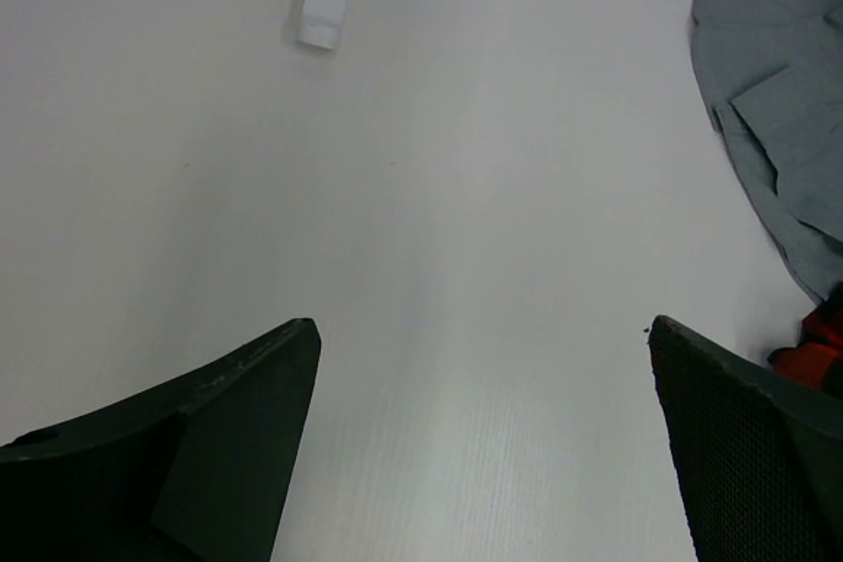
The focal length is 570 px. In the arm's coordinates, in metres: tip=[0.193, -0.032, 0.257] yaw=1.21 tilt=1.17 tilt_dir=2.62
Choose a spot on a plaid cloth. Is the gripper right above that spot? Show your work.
Plaid cloth: at (834, 358)
Where the gripper would land: (346, 382)
Gap right in the picture ~ 0.376 m
Gap up in the picture ~ 0.022 m
Picture right, in the arm's axes = (cos(yaw), sin(yaw)) = (cos(1.21), sin(1.21)) = (0.353, 0.936)
Picture up, in the arm's axes = (-sin(yaw), cos(yaw)) = (-0.936, 0.353)
Move = gap right * picture right + gap up * picture up = 0.376 * (0.353, 0.936) + 0.022 * (-0.936, 0.353) = (0.112, 0.360) m
New position = tip + move = (0.193, -0.032) + (0.112, 0.360) = (0.305, 0.328) m
Length of the move = sqrt(0.112**2 + 0.360**2) = 0.377 m
Lined up (within 0.02 m)? 0.377 >= 0.02, so no
